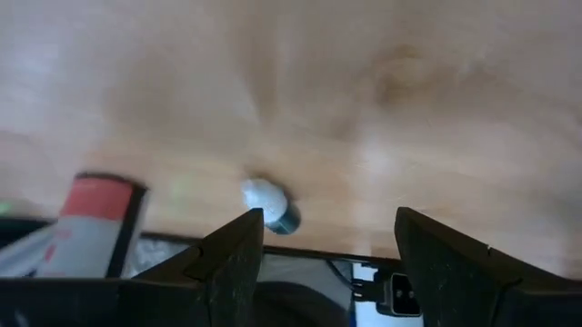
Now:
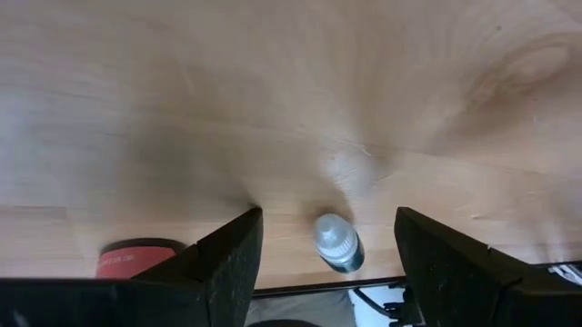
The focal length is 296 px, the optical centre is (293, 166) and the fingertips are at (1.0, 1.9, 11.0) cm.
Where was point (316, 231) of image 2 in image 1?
[246, 188]
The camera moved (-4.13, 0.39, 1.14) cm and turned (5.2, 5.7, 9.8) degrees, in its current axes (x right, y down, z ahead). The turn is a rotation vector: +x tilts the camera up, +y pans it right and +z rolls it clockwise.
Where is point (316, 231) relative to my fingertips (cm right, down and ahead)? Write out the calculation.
Same point in image 1: (246, 188)
Lens distortion: small
With the camera's turn undone = (246, 188) rotated by (-5.2, -5.7, -9.8) degrees = (222, 226)
Parallax in x = 222 - 316 = -94 px
Pixels from centre = 222 - 293 = -71 px
Depth = (focal length · move right - pixels from centre · move ahead) / parallax = (296 · (-4.13) - (-71) · 1.14) / (-94) = (-1222.48 - (-80.94)) / (-94) = -1141.54 / (-94) = 12.1 cm
Right of the camera = (x - centre x) · depth / focal length = (316 - 293) · 12.1 / 296 = 0.9 cm
Down from the camera = (y - centre y) · depth / focal length = (231 - 166) · 12.1 / 296 = 2.7 cm
From the fingertips = (right, down, depth) - fingertips = (0.9, 2.7, 12.1) - (1.0, 1.9, 11.0) = (-0.1, 0.8, 1.1) cm
Is that point where the fingertips would close? maybe
